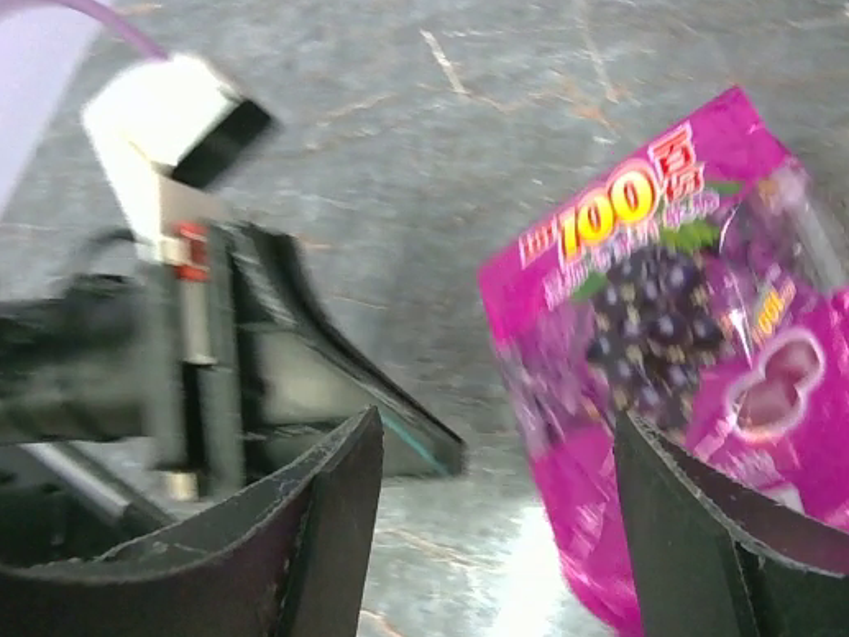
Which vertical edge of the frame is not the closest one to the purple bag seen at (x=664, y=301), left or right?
left

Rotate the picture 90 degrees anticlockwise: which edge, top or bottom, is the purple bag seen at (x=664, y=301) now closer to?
top

